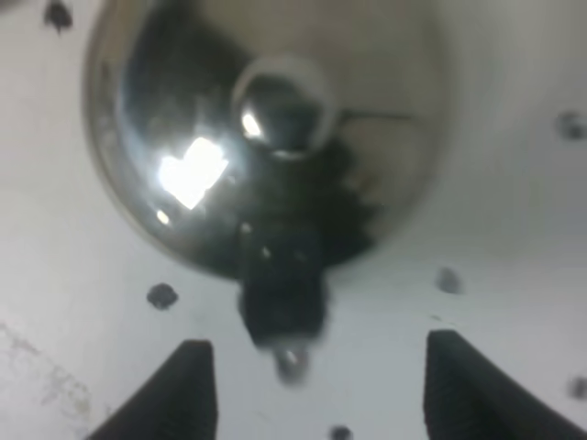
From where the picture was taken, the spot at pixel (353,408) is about 228mm away.
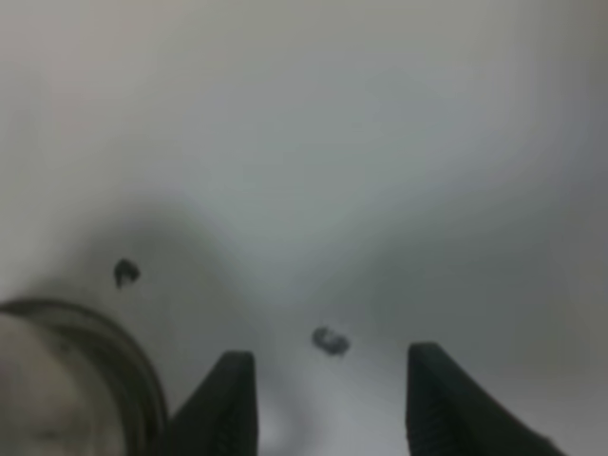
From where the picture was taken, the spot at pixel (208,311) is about 200mm away.
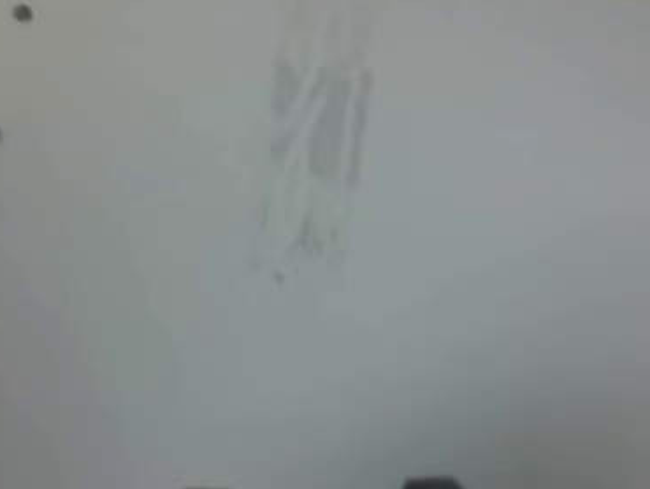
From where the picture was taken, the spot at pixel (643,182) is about 494mm away.
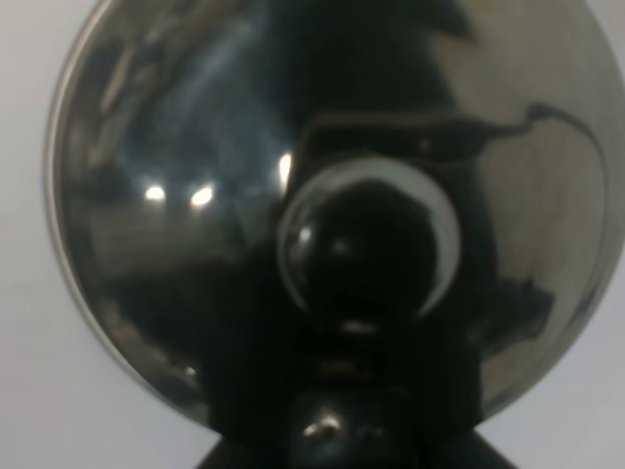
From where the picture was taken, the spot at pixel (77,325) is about 202mm away.
